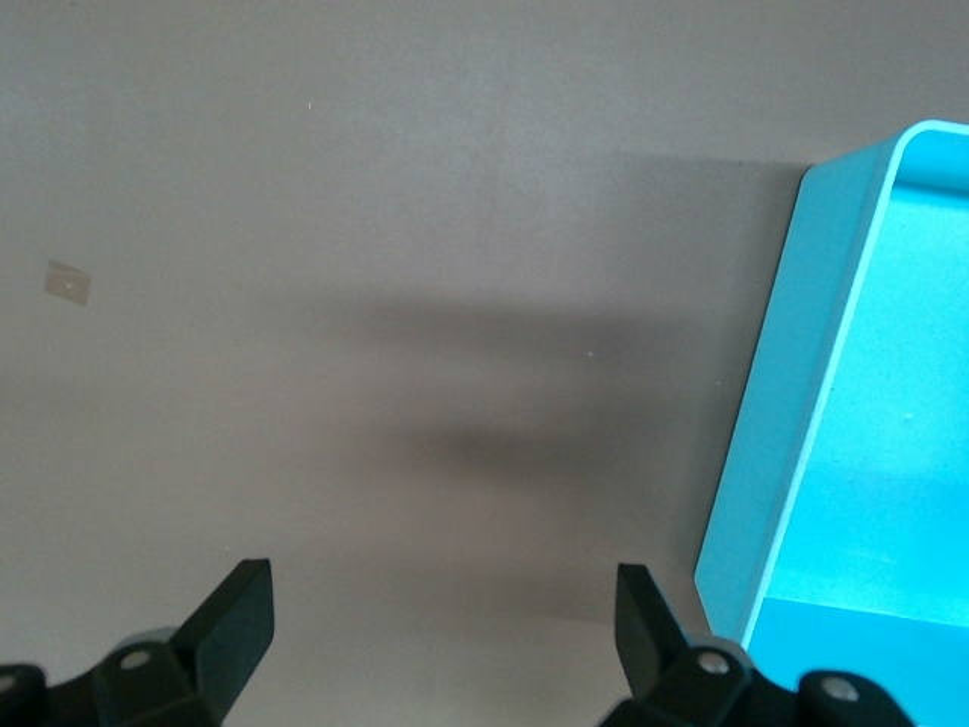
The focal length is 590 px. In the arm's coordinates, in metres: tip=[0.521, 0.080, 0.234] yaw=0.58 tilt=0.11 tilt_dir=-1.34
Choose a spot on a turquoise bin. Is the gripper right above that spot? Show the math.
Turquoise bin: at (833, 567)
Where the gripper would land: (481, 378)
Offset right in the image ~ 0.254 m
Offset up in the image ~ -0.142 m
Image right, in the arm's axes = (cos(yaw), sin(yaw)) = (cos(0.58), sin(0.58)) = (0.836, 0.548)
Image up, in the arm's axes = (-sin(yaw), cos(yaw)) = (-0.548, 0.836)
Move = offset right * image right + offset up * image up = 0.254 * (0.836, 0.548) + (-0.142) * (-0.548, 0.836) = (0.290, 0.020) m
Goal = tip + move = (0.521, 0.080) + (0.290, 0.020) = (0.811, 0.100) m
Distance to move = sqrt(0.290**2 + 0.020**2) = 0.291 m
Lined up (within 0.02 m)? 0.291 >= 0.02, so no
